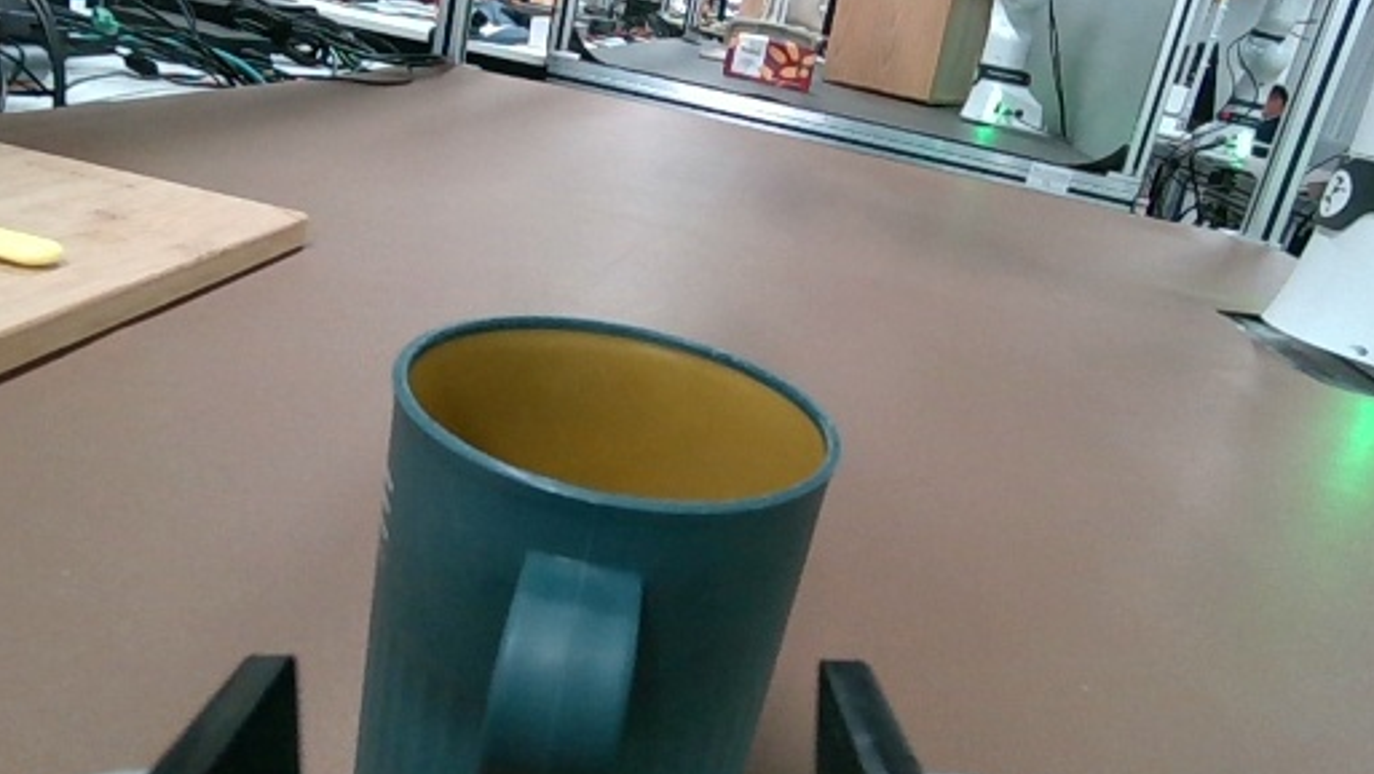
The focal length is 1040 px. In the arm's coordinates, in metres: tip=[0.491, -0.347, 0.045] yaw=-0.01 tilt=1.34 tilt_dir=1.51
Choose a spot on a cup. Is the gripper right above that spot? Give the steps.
Cup: at (595, 622)
Where the gripper would land: (559, 688)
Gap right in the picture ≈ 0.002 m
Gap up in the picture ≈ -0.011 m, ignoring height (the point only appears above the landing spot because of the viewpoint)
Picture right, in the arm's axes = (cos(yaw), sin(yaw)) = (cos(-0.01), sin(-0.01)) = (1.000, -0.010)
Picture up, in the arm's axes = (-sin(yaw), cos(yaw)) = (0.010, 1.000)
Move = gap right × picture right + gap up × picture up = 0.002 × (1.000, -0.010) + (-0.011) × (0.010, 1.000) = (0.002, -0.011) m
Target = tip + move = (0.491, -0.347) + (0.002, -0.011) = (0.493, -0.358) m
Distance to move = √(0.002² + (-0.011)²) = 0.011 m
Lined up (within 0.02 m)? 0.011 < 0.02, so yes
